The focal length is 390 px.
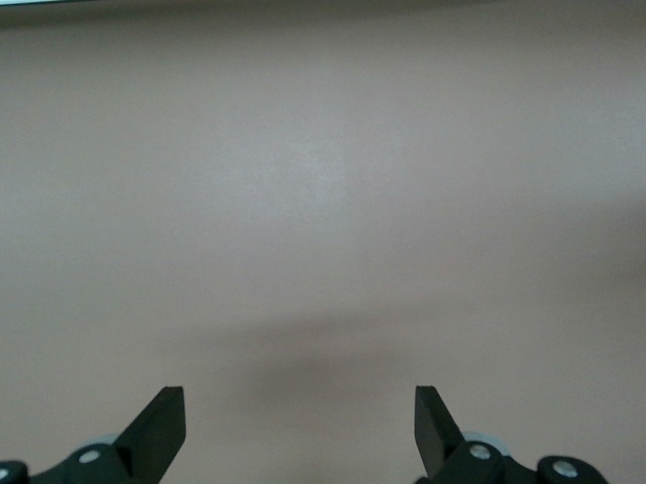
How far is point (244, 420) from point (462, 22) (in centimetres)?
65.8

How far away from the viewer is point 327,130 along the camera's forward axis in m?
0.553

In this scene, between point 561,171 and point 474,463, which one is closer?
point 474,463

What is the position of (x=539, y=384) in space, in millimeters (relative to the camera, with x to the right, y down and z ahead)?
(326, 211, 592)

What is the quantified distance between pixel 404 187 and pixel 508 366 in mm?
314

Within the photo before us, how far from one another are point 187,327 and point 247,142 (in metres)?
0.280

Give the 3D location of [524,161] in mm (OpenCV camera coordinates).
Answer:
(287, -123, 563)

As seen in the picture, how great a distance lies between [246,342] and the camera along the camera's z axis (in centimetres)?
57.2

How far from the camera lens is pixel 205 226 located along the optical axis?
0.557m

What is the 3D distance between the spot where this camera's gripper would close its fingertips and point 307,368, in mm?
431

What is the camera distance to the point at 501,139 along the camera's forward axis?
559mm

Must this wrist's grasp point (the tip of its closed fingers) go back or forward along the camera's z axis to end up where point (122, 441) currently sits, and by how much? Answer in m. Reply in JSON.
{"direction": "back", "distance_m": 0.049}

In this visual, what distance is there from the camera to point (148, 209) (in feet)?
1.815

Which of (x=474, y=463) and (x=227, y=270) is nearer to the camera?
(x=474, y=463)

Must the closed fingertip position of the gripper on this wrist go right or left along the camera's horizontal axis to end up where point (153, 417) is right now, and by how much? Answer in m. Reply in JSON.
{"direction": "left", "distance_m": 0.046}

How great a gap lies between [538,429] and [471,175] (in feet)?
1.315

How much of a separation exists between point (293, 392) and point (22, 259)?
1.420 feet

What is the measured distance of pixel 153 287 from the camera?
0.562 metres

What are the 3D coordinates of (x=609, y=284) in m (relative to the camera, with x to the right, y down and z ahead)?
(0.427, 0.058, 0.585)

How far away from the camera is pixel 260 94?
54.8cm

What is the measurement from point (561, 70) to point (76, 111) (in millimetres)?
688

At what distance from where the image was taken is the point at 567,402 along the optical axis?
23.41 inches

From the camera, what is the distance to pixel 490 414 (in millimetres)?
591

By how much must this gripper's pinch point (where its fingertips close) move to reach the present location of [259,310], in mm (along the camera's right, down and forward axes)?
(-86, 30, 405)
